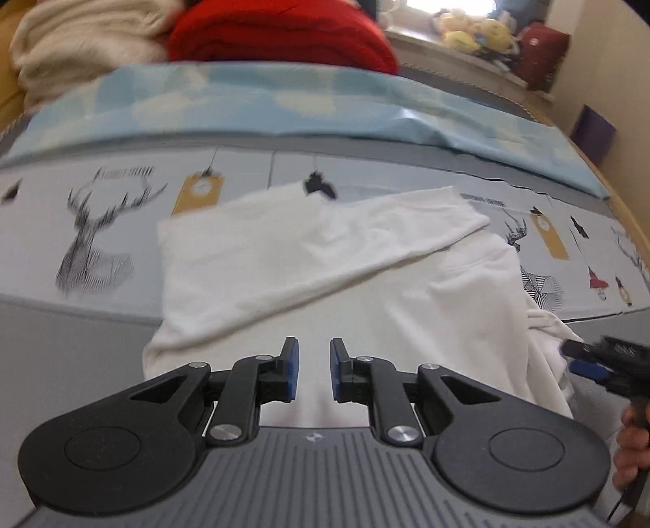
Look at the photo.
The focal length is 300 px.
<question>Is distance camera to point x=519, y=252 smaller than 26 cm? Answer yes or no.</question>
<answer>no</answer>
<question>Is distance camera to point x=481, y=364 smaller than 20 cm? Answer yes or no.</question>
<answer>no</answer>
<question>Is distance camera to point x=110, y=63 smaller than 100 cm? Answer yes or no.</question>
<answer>yes</answer>
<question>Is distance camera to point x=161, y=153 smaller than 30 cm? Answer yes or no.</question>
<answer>no</answer>
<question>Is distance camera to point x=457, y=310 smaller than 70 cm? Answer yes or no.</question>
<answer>yes</answer>
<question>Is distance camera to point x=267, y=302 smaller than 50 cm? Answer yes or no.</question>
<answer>yes</answer>
